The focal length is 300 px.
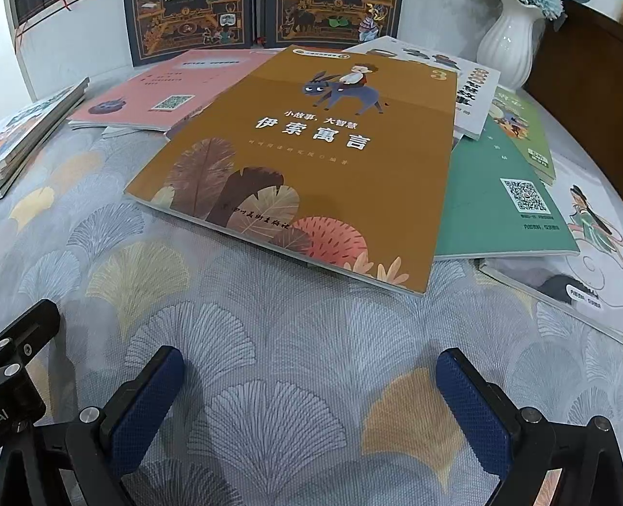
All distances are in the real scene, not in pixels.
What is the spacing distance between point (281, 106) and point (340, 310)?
0.459ft

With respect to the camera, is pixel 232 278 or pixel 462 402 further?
pixel 232 278

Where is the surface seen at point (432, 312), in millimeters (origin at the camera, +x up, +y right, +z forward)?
(-25, 52, 118)

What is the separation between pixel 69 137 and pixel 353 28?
39.3cm

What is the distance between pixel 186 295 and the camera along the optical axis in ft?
0.39

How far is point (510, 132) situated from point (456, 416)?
9.48 inches

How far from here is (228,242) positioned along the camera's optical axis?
0.14 metres

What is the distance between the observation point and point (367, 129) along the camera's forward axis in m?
0.16

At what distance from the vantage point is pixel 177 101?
0.21 meters

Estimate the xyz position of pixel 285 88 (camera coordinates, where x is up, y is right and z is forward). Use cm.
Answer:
(12.3, -1.9, 19.6)

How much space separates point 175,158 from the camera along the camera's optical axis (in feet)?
0.52

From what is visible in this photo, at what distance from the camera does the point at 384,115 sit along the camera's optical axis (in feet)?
0.56

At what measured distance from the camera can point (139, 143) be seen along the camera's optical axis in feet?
0.62

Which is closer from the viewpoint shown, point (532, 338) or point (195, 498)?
point (195, 498)

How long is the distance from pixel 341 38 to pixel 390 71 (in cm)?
22.2

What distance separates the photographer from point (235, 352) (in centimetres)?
10.6

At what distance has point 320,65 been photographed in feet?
0.72

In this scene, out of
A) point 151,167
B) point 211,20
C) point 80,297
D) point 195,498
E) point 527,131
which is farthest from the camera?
point 211,20

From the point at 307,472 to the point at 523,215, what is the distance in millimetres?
166

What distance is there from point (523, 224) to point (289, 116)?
153 millimetres

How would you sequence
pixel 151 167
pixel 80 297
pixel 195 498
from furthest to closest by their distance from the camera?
pixel 151 167, pixel 80 297, pixel 195 498

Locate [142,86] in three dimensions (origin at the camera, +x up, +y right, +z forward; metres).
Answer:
(0.184, -0.183, 0.249)

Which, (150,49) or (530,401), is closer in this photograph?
(530,401)
